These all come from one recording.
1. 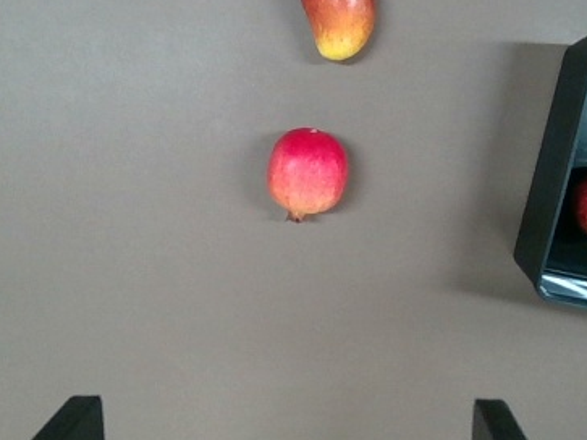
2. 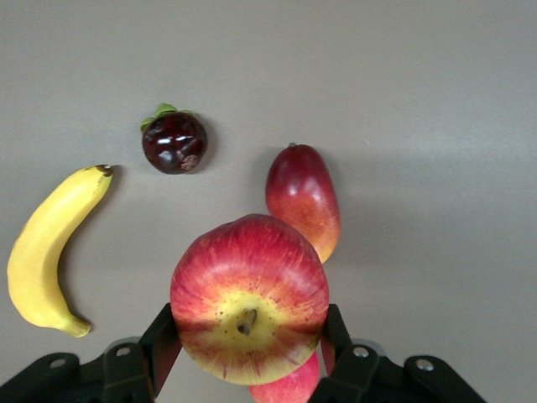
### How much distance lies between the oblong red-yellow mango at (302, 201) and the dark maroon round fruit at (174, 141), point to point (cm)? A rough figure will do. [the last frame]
13 centimeters

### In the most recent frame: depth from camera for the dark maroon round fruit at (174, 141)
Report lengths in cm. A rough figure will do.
29 centimeters

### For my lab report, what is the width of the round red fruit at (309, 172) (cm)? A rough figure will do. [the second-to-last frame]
7 centimeters

